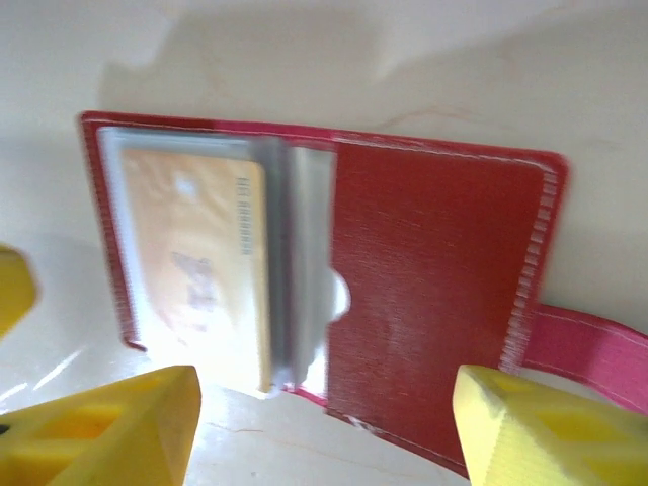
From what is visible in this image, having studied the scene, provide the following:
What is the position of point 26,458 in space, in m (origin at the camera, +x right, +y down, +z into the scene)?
(-0.044, 0.032, 0.058)

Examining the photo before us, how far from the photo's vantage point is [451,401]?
0.12 m

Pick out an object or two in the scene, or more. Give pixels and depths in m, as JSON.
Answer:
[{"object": "holder", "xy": [435, 294], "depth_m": 0.111}, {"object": "card", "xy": [197, 263], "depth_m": 0.137}]

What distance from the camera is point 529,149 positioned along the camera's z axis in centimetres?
9.6

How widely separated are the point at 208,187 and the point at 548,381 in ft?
0.39

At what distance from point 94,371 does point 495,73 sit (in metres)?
0.23

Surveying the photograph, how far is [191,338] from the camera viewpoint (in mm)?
154

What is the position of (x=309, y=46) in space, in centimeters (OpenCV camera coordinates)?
(-0.3, -5.4, 10.8)

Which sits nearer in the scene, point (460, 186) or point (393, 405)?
point (460, 186)

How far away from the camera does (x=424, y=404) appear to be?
0.413ft

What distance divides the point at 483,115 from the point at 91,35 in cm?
13.0

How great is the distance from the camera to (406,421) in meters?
0.13

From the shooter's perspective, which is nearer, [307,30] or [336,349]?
[307,30]

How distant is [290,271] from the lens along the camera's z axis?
131mm

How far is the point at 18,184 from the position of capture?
17.9 cm

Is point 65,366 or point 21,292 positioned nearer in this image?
point 21,292

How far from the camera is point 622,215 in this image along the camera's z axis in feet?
0.31

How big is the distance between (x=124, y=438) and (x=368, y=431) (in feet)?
0.33
